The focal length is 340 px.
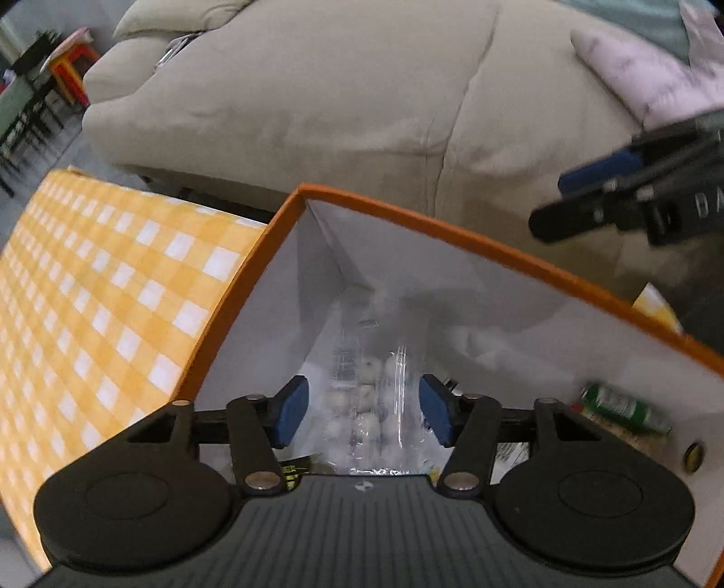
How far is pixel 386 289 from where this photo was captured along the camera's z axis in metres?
0.22

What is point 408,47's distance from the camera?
36.5 cm

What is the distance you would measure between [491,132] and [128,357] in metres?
0.43

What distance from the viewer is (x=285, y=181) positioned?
465 millimetres

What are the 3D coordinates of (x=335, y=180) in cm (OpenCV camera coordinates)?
(-3.9, -16.0, 42.8)

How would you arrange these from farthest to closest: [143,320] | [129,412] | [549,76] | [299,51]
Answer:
[299,51] → [549,76] → [143,320] → [129,412]

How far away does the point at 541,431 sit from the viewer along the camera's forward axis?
7.3 cm

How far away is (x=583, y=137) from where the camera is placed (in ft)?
0.92

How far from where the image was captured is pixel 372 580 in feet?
0.12

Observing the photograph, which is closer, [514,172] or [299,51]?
[514,172]

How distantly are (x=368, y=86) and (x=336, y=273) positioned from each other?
291mm

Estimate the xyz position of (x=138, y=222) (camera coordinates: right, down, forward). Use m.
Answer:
(-0.258, -0.089, 0.315)

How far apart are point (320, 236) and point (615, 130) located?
357 millimetres

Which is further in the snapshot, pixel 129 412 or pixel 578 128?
pixel 578 128

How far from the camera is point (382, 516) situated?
0.164 ft

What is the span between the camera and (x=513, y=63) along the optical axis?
0.33 m

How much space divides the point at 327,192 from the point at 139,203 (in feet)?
1.07
